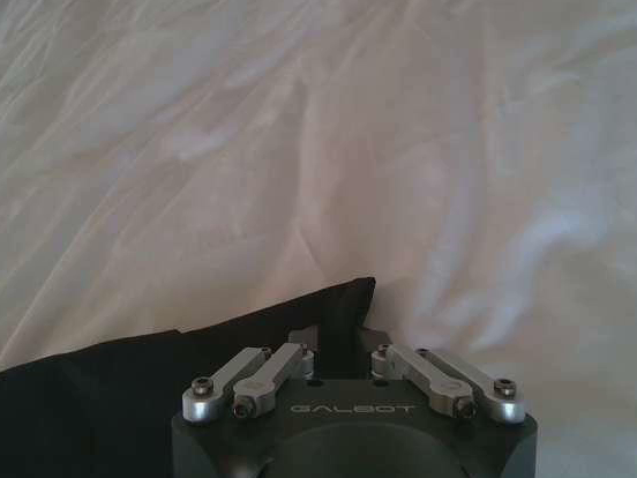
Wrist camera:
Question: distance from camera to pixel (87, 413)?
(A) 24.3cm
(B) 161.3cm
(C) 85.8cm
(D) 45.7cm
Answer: (A)

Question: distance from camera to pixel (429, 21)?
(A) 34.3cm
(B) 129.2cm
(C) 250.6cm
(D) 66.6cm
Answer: (A)

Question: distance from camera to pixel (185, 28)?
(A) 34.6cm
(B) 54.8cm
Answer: (B)

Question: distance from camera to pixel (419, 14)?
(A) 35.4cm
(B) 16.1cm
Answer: (A)

